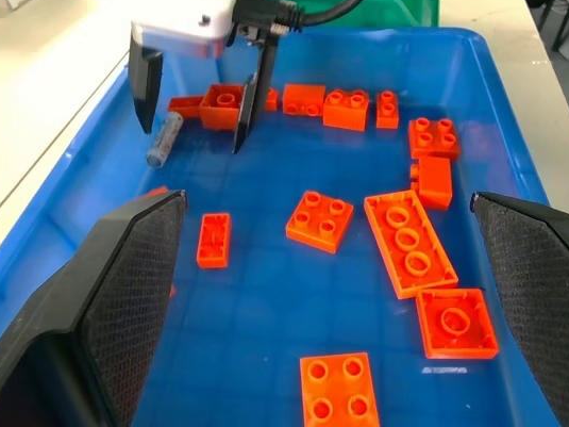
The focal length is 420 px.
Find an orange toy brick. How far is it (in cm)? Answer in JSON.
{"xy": [337, 389], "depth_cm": 17.5}
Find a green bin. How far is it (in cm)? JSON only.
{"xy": [389, 5], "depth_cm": 29.2}
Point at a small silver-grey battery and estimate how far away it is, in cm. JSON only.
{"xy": [157, 154], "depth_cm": 27.8}
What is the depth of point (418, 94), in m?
0.308
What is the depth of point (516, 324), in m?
0.083
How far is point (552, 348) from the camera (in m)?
0.071
